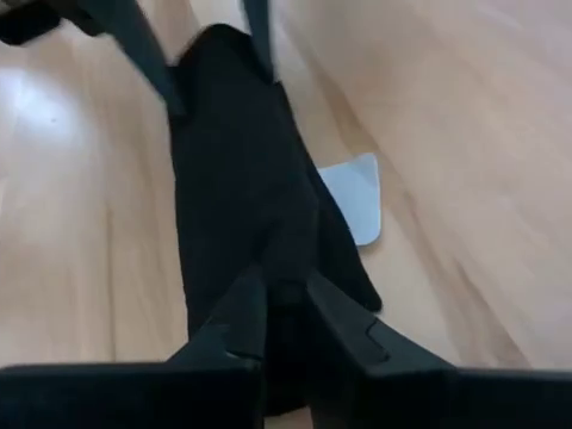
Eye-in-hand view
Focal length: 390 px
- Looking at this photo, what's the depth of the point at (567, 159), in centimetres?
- 13.9 centimetres
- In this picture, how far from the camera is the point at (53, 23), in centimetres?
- 17.5 centimetres
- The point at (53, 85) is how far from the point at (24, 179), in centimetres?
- 9.1 centimetres
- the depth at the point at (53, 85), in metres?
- 0.278 metres
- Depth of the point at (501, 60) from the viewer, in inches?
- 6.6 inches
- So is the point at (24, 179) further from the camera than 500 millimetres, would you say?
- Nope
